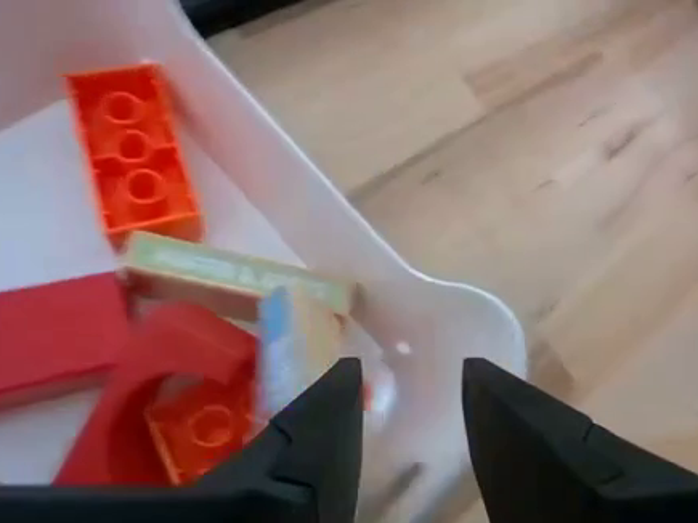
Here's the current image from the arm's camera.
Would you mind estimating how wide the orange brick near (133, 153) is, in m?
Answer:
0.032 m
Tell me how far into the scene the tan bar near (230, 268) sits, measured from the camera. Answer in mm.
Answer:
172 mm
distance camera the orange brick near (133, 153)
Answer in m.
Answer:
0.187 m
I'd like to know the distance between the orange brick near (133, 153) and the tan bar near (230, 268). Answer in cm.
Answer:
6.0 cm
